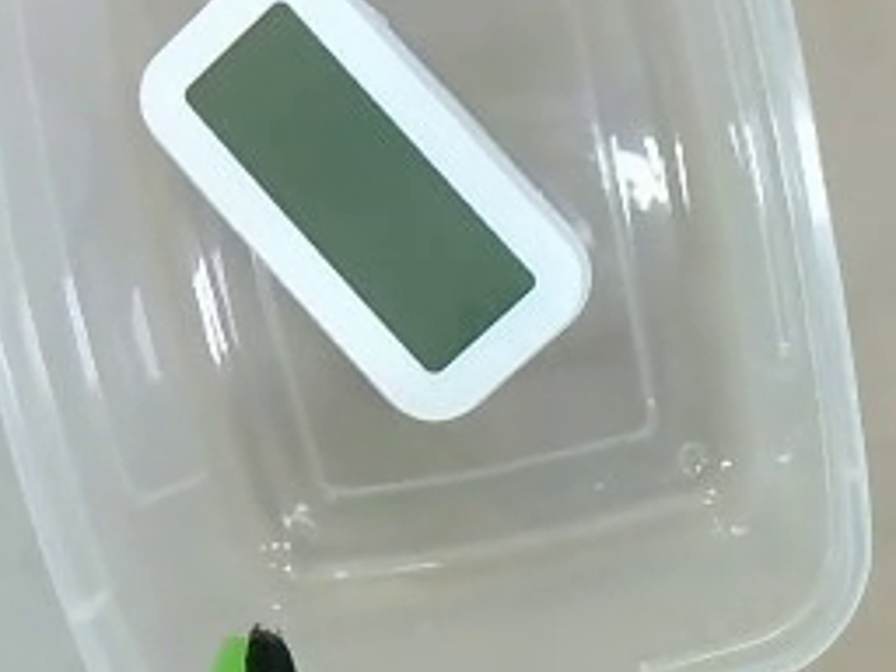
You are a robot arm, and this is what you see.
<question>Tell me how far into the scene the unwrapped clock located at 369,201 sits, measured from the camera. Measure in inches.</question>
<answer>13.8in.</answer>
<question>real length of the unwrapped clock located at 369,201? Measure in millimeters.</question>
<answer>138mm.</answer>
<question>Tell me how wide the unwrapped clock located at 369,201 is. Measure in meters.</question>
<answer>0.072m.</answer>
